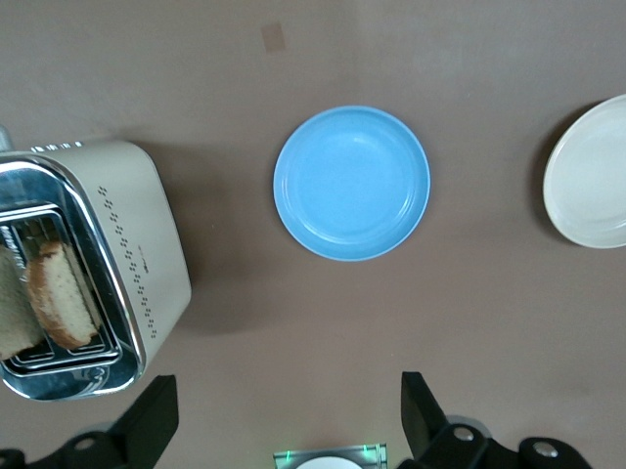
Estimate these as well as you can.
How far does the camera sit from pixel (x=133, y=77) in cm? Just the number. 46.0
Is it the case that pixel (x=601, y=345) lies farther from the camera than pixel (x=12, y=331)? (yes/no) Yes.
Which has the larger distance to the camera, pixel (x=196, y=277) or pixel (x=383, y=118)? pixel (x=196, y=277)
From this vantage point, how far off is pixel (x=574, y=86) in cm? Just the number. 46.7
Checking: how far is pixel (x=365, y=50) from my camera right now in cm? Just the number. 45.3
